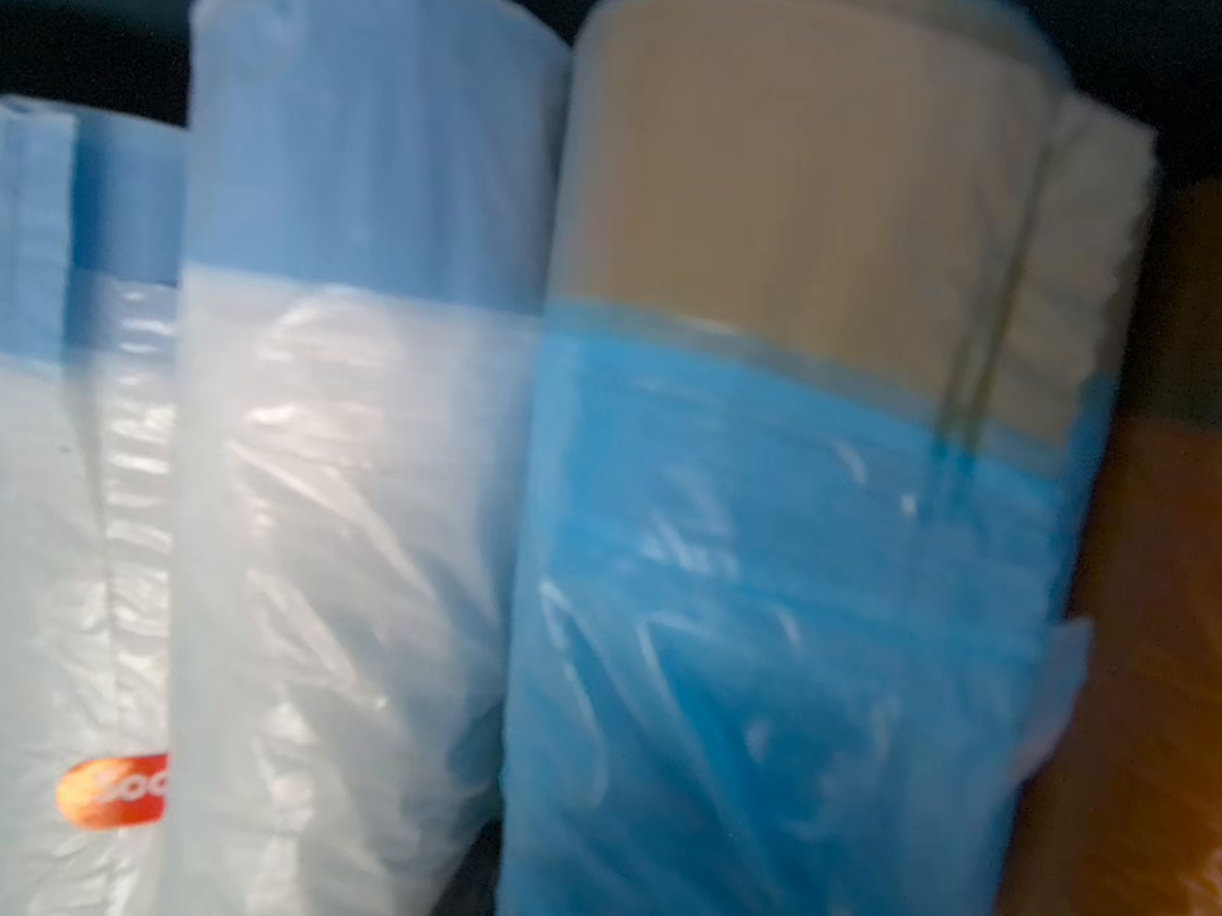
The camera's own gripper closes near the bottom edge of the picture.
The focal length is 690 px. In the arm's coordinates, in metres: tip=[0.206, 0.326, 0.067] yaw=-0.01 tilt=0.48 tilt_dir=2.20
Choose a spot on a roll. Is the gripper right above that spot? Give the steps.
Roll: at (64, 179)
Spot straight below the gripper: (676, 882)
Gap right in the image ≈ -0.068 m
Gap up in the image ≈ 0.084 m
Image right, in the arm's axes = (cos(yaw), sin(yaw)) = (cos(-0.01), sin(-0.01)) = (1.000, -0.010)
Image up, in the arm's axes = (-sin(yaw), cos(yaw)) = (0.010, 1.000)
Move = gap right × image right + gap up × image up = -0.068 × (1.000, -0.010) + 0.084 × (0.010, 1.000) = (-0.067, 0.085) m
Target = tip + move = (0.206, 0.326) + (-0.067, 0.085) = (0.139, 0.411) m
Distance to move = √((-0.067)² + 0.085²) = 0.108 m
Lined up (within 0.02 m)? 0.108 ≥ 0.02, so no
